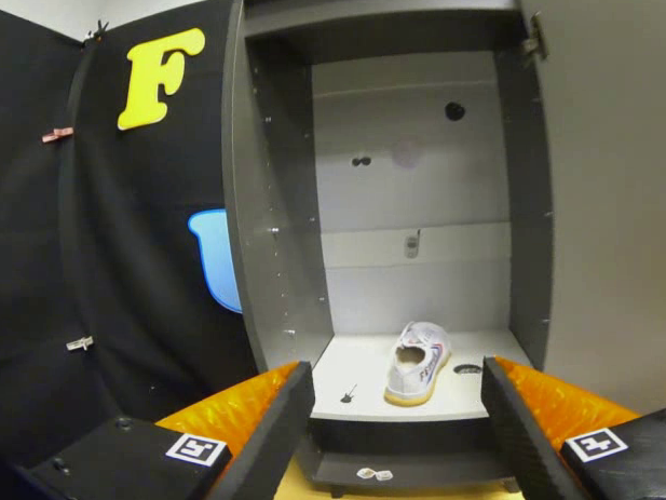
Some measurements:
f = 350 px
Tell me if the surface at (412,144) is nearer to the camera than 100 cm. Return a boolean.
true
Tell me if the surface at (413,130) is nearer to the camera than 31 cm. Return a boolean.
false
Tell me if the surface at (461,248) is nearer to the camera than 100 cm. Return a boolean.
true
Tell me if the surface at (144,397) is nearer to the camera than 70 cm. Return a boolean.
false
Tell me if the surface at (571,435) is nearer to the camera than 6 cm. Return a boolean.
false
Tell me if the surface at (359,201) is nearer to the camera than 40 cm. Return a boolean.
false
